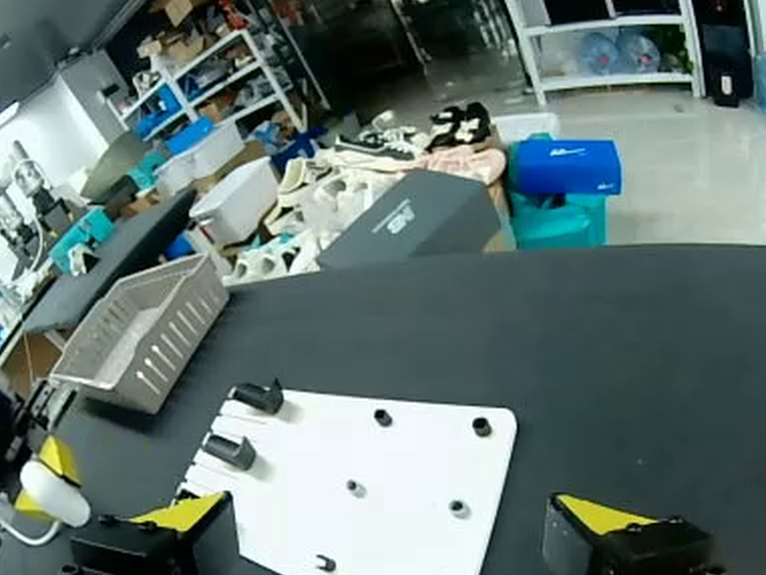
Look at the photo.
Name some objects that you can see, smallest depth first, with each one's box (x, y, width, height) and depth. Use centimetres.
- gray plastic basket: [50, 255, 179, 159]; 67.0 cm
- dark gray box: [318, 171, 185, 98]; 78.5 cm
- white plastic bin: [493, 113, 68, 32]; 143.1 cm
- white plastic bin: [191, 159, 86, 86]; 165.8 cm
- white plastic bin: [177, 123, 66, 56]; 243.0 cm
- brown cardboard box: [165, 34, 40, 32]; 280.1 cm

